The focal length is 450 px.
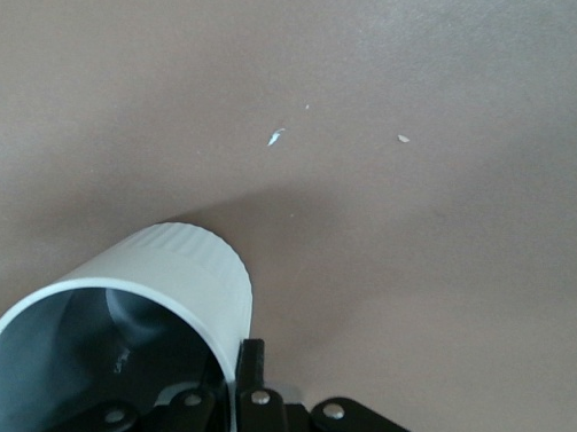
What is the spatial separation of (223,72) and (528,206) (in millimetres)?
151

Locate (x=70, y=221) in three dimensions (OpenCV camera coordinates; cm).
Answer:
(-11.0, 0.3, 21.8)

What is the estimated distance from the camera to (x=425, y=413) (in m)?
0.229

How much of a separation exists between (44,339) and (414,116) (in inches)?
7.12

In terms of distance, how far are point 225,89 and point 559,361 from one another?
20.4cm

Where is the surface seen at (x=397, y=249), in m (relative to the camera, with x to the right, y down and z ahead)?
(0.051, 0.015, 0.212)

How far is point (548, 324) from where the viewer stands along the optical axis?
216 mm

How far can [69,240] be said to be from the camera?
22.0 centimetres

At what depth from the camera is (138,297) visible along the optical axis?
22.3 cm

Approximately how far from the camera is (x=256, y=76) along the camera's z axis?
199 mm

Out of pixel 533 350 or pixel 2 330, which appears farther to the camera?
pixel 533 350

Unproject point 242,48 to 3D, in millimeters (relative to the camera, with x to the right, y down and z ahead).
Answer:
(-21, -76, 197)

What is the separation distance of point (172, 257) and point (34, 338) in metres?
0.060

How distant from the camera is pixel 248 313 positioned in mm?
203

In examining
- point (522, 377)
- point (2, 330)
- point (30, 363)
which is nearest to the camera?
point (2, 330)

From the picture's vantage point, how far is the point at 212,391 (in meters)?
0.124

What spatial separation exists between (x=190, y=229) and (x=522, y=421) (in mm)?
188

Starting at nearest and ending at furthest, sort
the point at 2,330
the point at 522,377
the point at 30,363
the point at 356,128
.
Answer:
the point at 2,330
the point at 30,363
the point at 356,128
the point at 522,377

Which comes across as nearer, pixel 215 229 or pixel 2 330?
pixel 2 330

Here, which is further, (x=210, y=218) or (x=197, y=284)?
(x=210, y=218)

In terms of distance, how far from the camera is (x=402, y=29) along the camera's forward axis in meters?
0.192

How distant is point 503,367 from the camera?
22.1 cm

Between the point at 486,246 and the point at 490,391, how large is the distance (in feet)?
0.242
